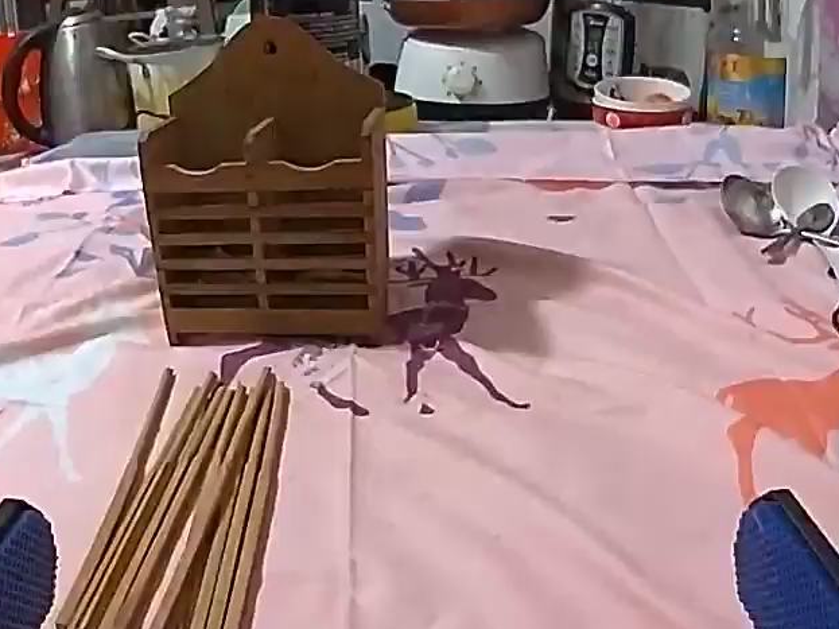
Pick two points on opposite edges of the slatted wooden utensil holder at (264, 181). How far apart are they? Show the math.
True size ≈ 14.9 cm
Edge pixels: (143, 183), (386, 177)
Apparent size = sqrt((386 - 143)^2 + (183 - 177)^2) = 243 px
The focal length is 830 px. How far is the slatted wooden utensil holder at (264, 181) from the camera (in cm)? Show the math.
Distance = focal length * true size / apparent size = 830 * 14.9 / 243 = 50.9 cm
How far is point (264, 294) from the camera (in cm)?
50.9
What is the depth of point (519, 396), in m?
0.440
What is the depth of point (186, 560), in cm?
32.2
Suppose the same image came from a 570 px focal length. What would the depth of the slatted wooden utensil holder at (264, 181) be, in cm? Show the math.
Distance = focal length * true size / apparent size = 570 * 14.9 / 243 = 35.0 cm
